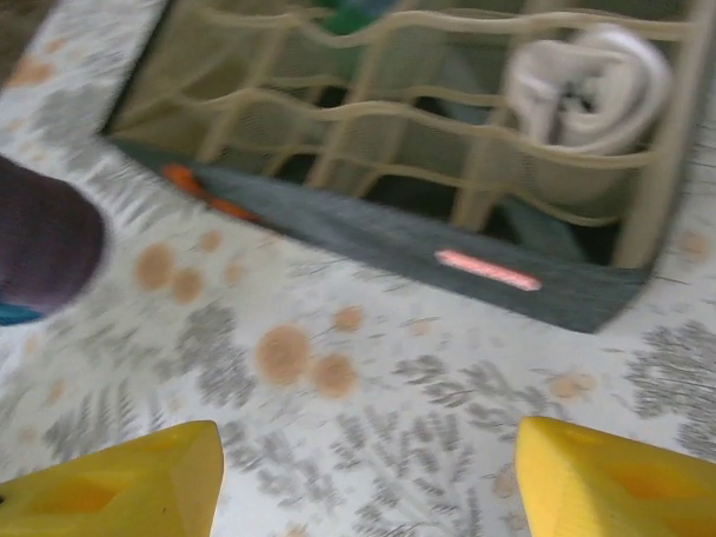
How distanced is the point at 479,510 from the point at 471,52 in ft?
0.881

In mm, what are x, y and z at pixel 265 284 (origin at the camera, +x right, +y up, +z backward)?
(-68, -12, -341)

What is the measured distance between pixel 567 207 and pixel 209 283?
0.851 feet

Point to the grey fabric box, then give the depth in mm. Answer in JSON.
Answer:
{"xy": [371, 237], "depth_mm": 244}

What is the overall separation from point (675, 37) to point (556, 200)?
0.301 ft

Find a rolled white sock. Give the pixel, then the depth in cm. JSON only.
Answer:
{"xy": [589, 84], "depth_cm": 20.8}

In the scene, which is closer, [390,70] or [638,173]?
[638,173]

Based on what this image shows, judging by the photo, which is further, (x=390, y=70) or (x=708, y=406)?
(x=390, y=70)

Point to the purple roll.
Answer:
[35,242]

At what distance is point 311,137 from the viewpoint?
30.9 cm

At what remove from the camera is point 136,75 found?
29.6cm

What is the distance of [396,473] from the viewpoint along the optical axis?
272 mm

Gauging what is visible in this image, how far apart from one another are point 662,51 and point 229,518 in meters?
0.356

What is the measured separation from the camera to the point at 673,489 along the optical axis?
6.8 cm

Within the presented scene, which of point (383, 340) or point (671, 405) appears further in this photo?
point (383, 340)

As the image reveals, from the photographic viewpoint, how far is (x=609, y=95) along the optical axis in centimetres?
20.4

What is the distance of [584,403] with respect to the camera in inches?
9.77

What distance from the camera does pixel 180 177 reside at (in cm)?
27.4

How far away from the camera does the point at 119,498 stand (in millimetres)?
64

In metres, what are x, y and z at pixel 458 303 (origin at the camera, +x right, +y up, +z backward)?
(0.063, -0.022, -0.287)
